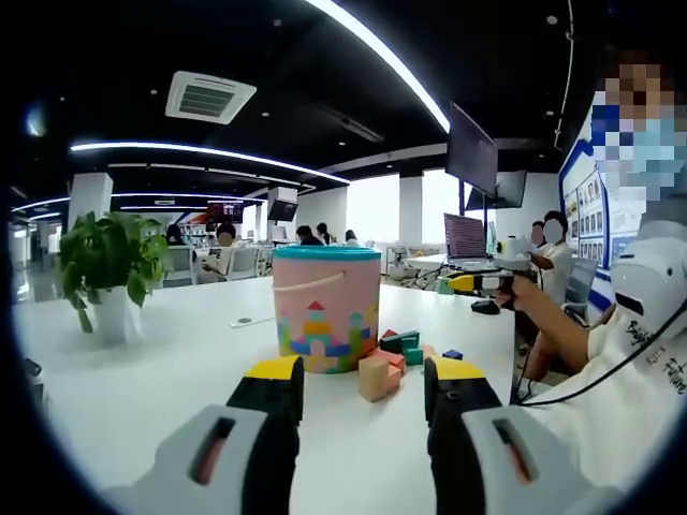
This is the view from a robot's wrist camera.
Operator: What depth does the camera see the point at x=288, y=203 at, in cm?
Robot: 344.9 cm
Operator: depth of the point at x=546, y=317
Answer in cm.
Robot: 33.2 cm
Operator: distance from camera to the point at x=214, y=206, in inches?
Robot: 115.6 in
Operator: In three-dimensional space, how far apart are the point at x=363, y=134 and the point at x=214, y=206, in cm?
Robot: 283.2 cm
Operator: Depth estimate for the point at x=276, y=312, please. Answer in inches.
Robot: 14.8 in
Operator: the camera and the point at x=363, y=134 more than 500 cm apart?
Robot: no
